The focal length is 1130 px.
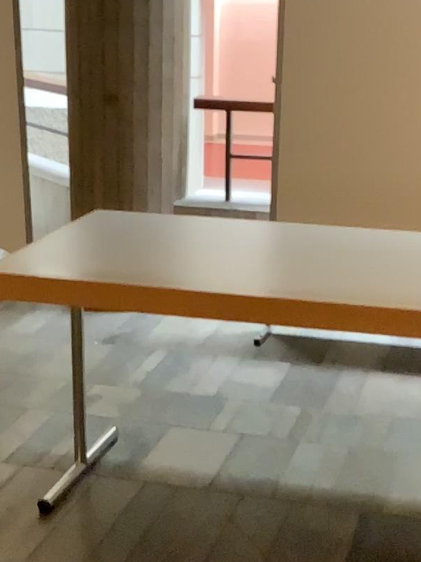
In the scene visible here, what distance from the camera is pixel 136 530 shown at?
310cm

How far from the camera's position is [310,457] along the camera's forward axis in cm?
360

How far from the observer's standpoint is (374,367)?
439 centimetres

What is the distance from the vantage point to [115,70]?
4.84 metres

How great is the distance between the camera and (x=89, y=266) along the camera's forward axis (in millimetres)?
3031

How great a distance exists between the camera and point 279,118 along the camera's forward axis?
463 centimetres

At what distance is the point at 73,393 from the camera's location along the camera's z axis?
135 inches

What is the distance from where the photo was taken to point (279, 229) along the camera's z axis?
11.3ft

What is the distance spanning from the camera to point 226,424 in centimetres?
383
